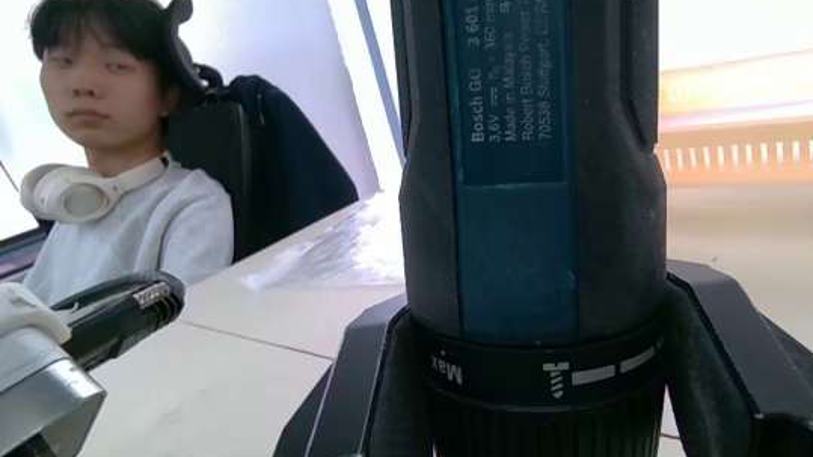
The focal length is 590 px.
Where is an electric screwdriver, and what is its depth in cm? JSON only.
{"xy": [534, 193], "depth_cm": 7.0}
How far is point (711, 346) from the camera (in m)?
0.069
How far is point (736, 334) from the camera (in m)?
0.069
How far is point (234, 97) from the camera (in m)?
0.933
